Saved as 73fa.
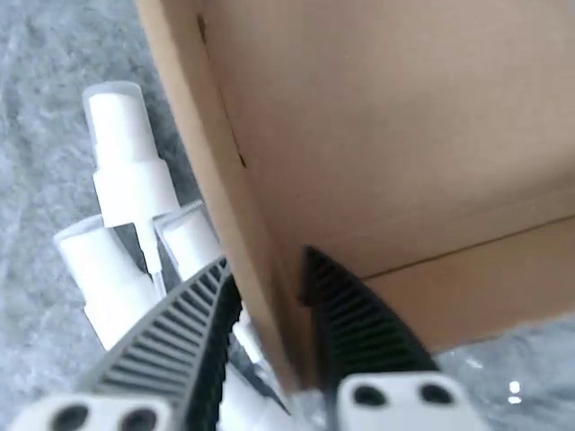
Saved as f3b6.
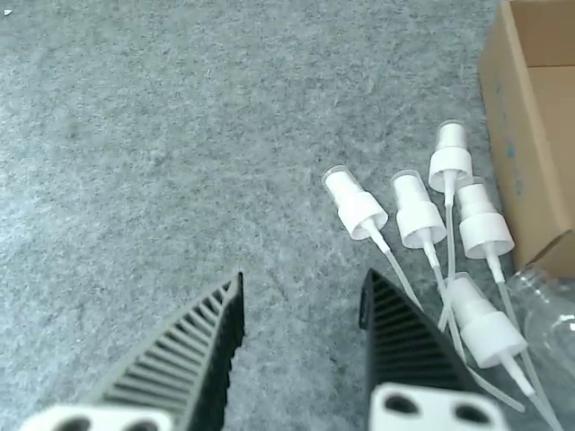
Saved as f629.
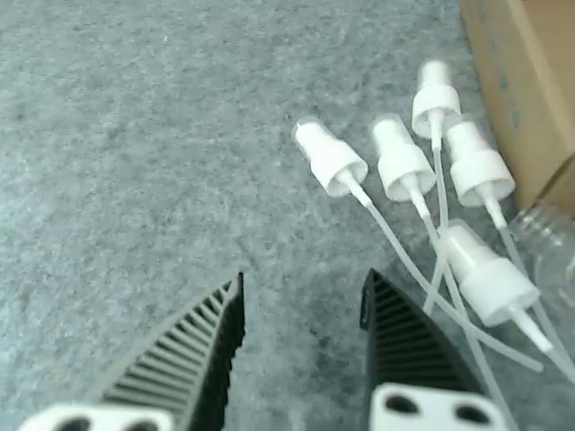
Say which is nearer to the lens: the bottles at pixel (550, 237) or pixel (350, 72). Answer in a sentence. The bottles at pixel (550, 237) are closest.
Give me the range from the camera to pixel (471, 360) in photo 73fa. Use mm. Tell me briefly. About 144 mm.
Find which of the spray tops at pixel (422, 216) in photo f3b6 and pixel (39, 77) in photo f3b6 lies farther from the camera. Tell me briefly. Pixel (39, 77) in photo f3b6, by depth.
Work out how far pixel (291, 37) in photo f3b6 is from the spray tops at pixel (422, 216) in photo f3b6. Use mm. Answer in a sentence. I get 159 mm.
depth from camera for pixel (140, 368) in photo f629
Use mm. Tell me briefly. Around 87 mm.
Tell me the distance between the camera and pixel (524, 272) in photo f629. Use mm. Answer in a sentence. The depth is 156 mm.
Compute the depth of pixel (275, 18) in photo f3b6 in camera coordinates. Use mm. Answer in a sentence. It's roughly 286 mm from the lens.
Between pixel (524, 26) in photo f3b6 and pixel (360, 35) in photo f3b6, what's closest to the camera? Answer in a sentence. It's pixel (524, 26) in photo f3b6.
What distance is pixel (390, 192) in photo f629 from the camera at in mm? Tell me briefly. Close to 176 mm.
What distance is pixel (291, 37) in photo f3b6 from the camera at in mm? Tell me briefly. 275 mm.
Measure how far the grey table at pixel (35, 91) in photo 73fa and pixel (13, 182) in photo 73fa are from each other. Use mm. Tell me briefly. approx 31 mm
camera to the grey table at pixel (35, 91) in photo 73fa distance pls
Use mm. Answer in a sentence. Its depth is about 131 mm.
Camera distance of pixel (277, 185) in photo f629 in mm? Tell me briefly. Looks like 190 mm.
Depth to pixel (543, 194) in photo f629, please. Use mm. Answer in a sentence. I'd estimate 153 mm.
